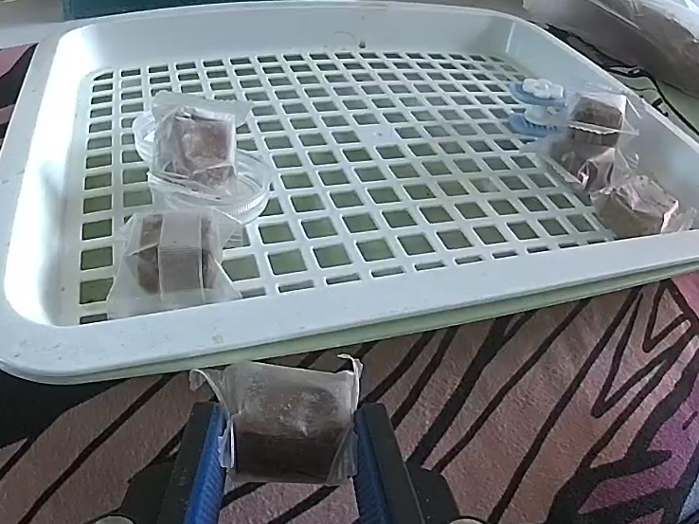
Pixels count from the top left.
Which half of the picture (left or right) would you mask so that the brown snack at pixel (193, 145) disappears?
left
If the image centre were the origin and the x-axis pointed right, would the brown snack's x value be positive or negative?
negative
